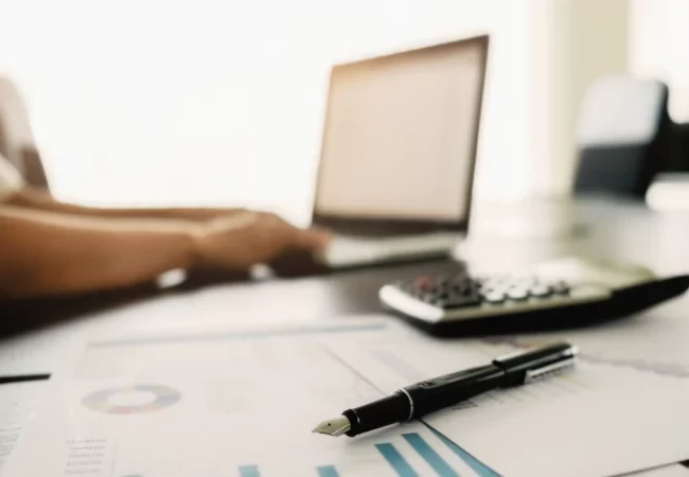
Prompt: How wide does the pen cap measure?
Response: 1.2 centimeters

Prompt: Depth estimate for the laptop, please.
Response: 108.6 centimeters

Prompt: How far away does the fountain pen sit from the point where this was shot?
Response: 55.8 centimeters

